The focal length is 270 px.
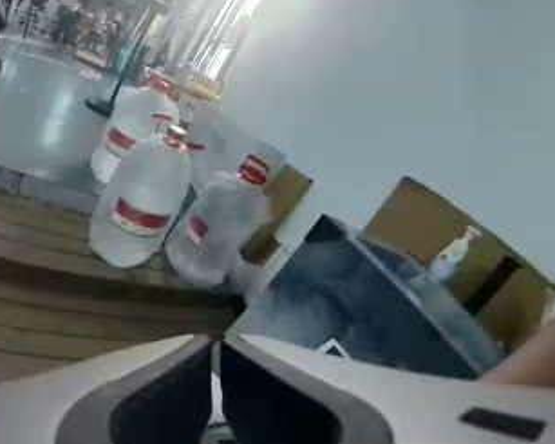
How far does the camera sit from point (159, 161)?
0.794 metres

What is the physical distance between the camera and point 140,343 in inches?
31.90

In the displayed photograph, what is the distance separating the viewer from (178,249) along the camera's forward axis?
3.555ft

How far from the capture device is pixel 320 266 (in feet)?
1.696

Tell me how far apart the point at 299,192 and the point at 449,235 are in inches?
26.34

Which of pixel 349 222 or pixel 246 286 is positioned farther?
pixel 246 286

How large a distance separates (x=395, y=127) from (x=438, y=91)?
22.1 cm

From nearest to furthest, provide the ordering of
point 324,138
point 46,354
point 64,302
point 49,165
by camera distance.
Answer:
point 46,354 → point 64,302 → point 49,165 → point 324,138

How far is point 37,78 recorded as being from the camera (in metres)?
1.625

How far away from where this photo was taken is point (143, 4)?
155.92 inches

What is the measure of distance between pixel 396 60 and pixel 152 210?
1207 mm

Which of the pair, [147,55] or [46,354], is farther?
[147,55]

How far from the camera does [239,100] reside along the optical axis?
6.405ft

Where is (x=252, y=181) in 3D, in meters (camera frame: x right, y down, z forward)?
(-0.093, -0.153, 1.024)

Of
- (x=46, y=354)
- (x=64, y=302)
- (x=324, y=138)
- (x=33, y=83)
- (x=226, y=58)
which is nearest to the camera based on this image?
(x=46, y=354)

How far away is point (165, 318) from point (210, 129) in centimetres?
127.0

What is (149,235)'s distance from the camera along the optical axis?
2.933 ft

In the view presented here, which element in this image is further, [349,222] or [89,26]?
[89,26]

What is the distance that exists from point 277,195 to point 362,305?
0.975 m

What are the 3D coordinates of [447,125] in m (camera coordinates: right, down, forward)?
(0.632, -0.333, 0.929)

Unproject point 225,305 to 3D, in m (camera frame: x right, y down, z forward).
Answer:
(-0.231, 0.393, 1.232)

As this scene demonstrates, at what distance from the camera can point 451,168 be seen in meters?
0.903

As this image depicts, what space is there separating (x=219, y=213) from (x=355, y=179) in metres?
0.582
